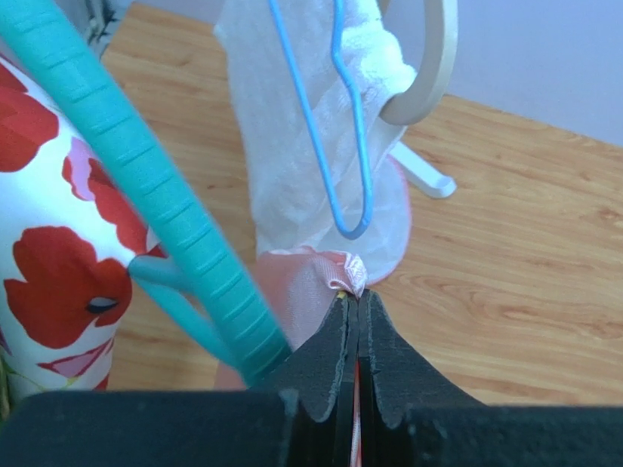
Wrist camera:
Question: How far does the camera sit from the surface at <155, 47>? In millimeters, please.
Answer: Roughly 669mm.

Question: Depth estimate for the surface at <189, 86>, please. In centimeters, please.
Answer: Roughly 64.9cm.

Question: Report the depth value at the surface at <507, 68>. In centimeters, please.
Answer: Roughly 69.4cm.

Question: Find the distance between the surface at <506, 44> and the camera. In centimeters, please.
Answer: Roughly 66.3cm.

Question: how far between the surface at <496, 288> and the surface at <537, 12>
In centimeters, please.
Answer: Roughly 36.7cm.

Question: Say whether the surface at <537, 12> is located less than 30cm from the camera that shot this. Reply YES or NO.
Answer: NO.

